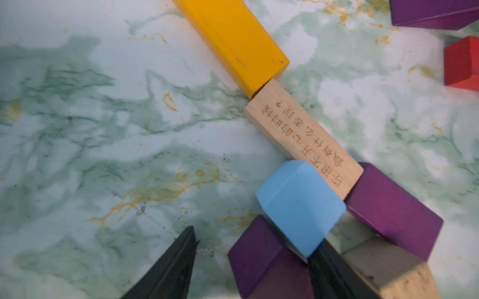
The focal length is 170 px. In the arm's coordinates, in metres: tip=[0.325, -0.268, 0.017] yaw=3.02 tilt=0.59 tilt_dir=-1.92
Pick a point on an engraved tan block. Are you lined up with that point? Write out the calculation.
Engraved tan block: at (303, 140)
Where the gripper would land: (247, 234)
Error right in the image ≈ 0.031 m
Error up in the image ≈ 0.050 m
Image right, in the arm's axes = (cos(yaw), sin(yaw)) = (cos(3.02), sin(3.02)) = (-0.993, 0.121)
Image up, in the arm's axes = (-sin(yaw), cos(yaw)) = (-0.121, -0.993)
Move = error right * image right + error up * image up = 0.031 * (-0.993, 0.121) + 0.050 * (-0.121, -0.993) = (-0.037, -0.046) m
New position = tip + move = (0.325, -0.268) + (-0.037, -0.046) = (0.288, -0.314) m
Distance to move = sqrt((-0.037)^2 + (-0.046)^2) = 0.059 m
Lined up (within 0.02 m)? 0.059 >= 0.02, so no
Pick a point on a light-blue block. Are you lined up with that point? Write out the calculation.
Light-blue block: at (298, 204)
Where the gripper would land: (247, 234)
Error right in the image ≈ 0.023 m
Error up in the image ≈ 0.019 m
Image right, in the arm's axes = (cos(yaw), sin(yaw)) = (cos(3.02), sin(3.02)) = (-0.993, 0.121)
Image up, in the arm's axes = (-sin(yaw), cos(yaw)) = (-0.121, -0.993)
Move = error right * image right + error up * image up = 0.023 * (-0.993, 0.121) + 0.019 * (-0.121, -0.993) = (-0.025, -0.016) m
New position = tip + move = (0.325, -0.268) + (-0.025, -0.016) = (0.300, -0.284) m
Distance to move = sqrt((-0.025)^2 + (-0.016)^2) = 0.030 m
Lined up (within 0.02 m)? 0.030 >= 0.02, so no
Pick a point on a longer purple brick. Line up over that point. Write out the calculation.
Longer purple brick: at (393, 209)
Where the gripper would land: (247, 234)
Error right in the image ≈ 0.087 m
Error up in the image ≈ 0.011 m
Image right, in the arm's axes = (cos(yaw), sin(yaw)) = (cos(3.02), sin(3.02)) = (-0.993, 0.121)
Image up, in the arm's axes = (-sin(yaw), cos(yaw)) = (-0.121, -0.993)
Move = error right * image right + error up * image up = 0.087 * (-0.993, 0.121) + 0.011 * (-0.121, -0.993) = (-0.088, 0.000) m
New position = tip + move = (0.325, -0.268) + (-0.088, 0.000) = (0.237, -0.268) m
Distance to move = sqrt((-0.088)^2 + 0.000^2) = 0.088 m
Lined up before the move (within 0.02 m)? 0.088 >= 0.02, so no
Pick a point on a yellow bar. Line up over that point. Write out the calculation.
Yellow bar: at (233, 39)
Where the gripper would land: (247, 234)
Error right in the image ≈ -0.009 m
Error up in the image ≈ 0.104 m
Image right, in the arm's axes = (cos(yaw), sin(yaw)) = (cos(3.02), sin(3.02)) = (-0.993, 0.121)
Image up, in the arm's axes = (-sin(yaw), cos(yaw)) = (-0.121, -0.993)
Move = error right * image right + error up * image up = -0.009 * (-0.993, 0.121) + 0.104 * (-0.121, -0.993) = (-0.004, -0.104) m
New position = tip + move = (0.325, -0.268) + (-0.004, -0.104) = (0.321, -0.372) m
Distance to move = sqrt((-0.004)^2 + (-0.104)^2) = 0.104 m
Lined up before the move (within 0.02 m)? 0.104 >= 0.02, so no
